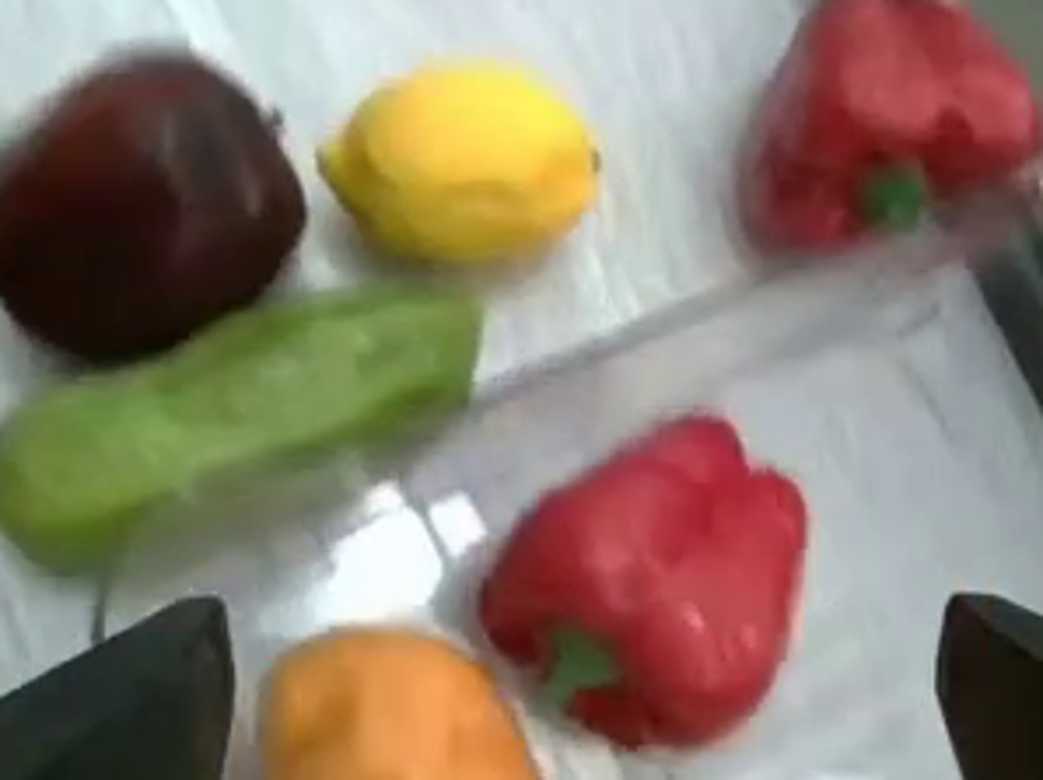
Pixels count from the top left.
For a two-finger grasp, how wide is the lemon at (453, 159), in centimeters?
5.0 centimeters
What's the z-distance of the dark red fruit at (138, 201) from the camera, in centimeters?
24.5 centimeters
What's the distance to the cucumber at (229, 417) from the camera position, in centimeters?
25.8 centimeters
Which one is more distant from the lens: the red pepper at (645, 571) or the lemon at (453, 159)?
the lemon
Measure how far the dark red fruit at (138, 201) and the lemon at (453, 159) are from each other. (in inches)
3.1 inches
